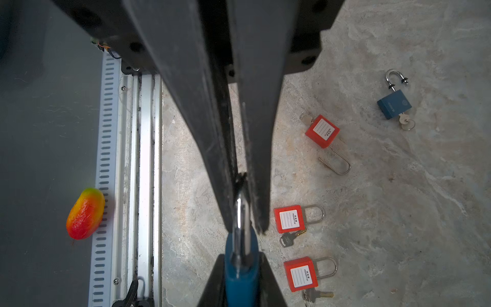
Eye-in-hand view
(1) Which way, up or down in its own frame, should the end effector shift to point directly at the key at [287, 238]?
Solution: down
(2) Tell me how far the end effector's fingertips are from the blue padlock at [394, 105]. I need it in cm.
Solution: roughly 40.3 cm
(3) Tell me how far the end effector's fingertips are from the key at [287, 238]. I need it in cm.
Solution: roughly 24.8 cm
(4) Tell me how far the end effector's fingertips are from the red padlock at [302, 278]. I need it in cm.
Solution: roughly 25.3 cm
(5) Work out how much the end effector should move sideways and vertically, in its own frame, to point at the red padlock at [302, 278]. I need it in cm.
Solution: 11.1 cm right, 19.7 cm down
